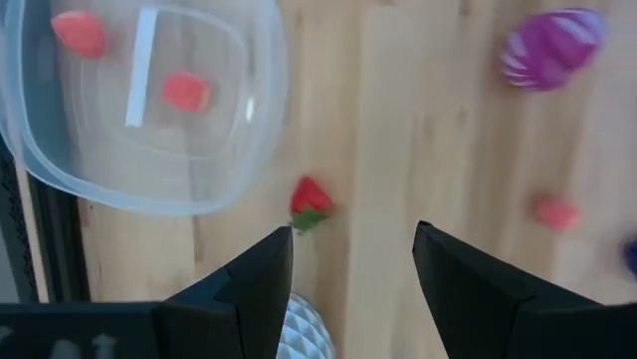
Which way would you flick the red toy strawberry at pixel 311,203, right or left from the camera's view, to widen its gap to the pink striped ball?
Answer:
left
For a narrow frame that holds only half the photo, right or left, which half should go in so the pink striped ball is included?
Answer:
right
